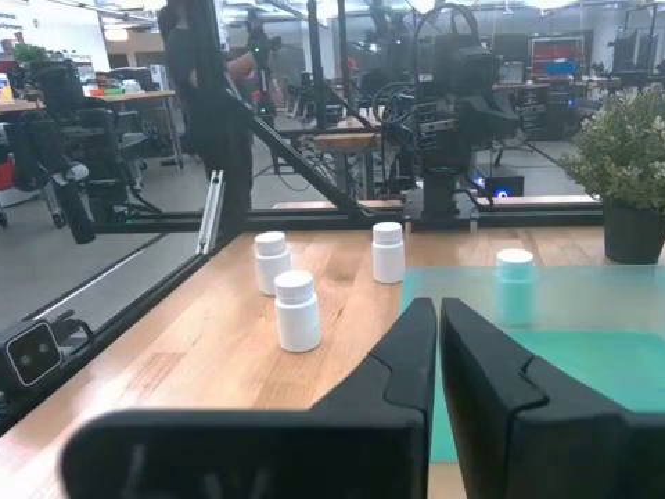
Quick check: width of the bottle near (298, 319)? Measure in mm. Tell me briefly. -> Something like 39 millimetres.
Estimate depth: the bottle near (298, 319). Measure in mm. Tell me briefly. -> About 418 millimetres from the camera.
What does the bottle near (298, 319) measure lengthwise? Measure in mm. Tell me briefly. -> 76 millimetres end to end.
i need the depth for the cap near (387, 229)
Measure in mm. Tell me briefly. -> Estimated at 549 millimetres.
